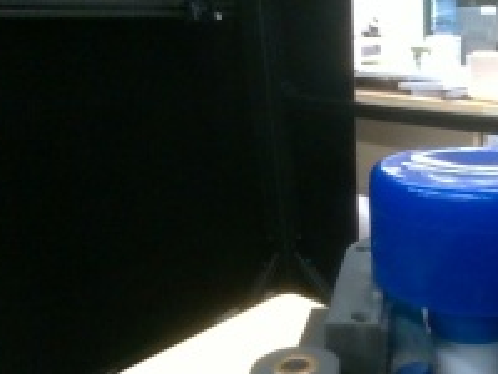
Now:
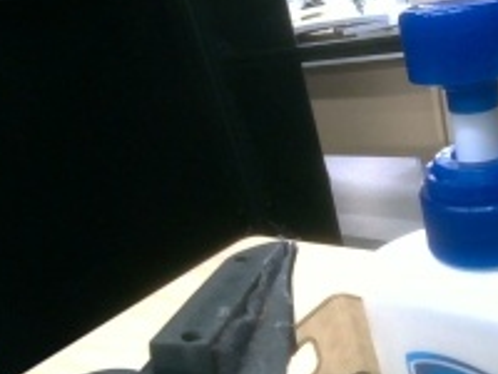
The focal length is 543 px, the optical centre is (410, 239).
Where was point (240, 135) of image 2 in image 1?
[285, 169]
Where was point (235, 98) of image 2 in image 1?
[288, 134]
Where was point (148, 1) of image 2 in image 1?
[227, 33]
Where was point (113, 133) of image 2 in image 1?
[170, 148]
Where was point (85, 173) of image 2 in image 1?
[137, 181]
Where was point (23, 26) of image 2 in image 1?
[113, 42]
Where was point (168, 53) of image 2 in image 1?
[235, 83]
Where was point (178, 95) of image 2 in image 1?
[235, 122]
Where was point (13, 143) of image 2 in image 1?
[80, 145]
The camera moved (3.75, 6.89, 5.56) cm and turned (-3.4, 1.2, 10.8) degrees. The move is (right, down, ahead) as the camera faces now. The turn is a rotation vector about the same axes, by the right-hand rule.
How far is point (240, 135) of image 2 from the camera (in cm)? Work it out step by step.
Same point in image 1: (285, 169)
Lens distortion: small
Without the rotation = (285, 169) rotated by (3.4, -1.2, -10.8) degrees = (258, 162)
Shift in y = 162 - 135 = 27 px
Pixels from centre = 162 - 239 = -77 px
Depth = (focal length * move down - pixels from centre * move ahead) / shift = (543 * 6.89 - (-77) * 5.56) / 27 = (3741.27 - (-428.12)) / 27 = 4169.39 / 27 = 154.4 cm
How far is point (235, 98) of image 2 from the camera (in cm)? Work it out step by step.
Same point in image 1: (288, 134)
Lens distortion: small
Without the rotation = (288, 134) rotated by (3.4, -1.2, -10.8) degrees = (254, 126)
Shift in y = 126 - 98 = 28 px
Pixels from centre = 126 - 239 = -113 px
Depth = (focal length * move down - pixels from centre * move ahead) / shift = (543 * 6.89 - (-113) * 5.56) / 28 = (3741.27 - (-628.28)) / 28 = 4369.55 / 28 = 156.1 cm
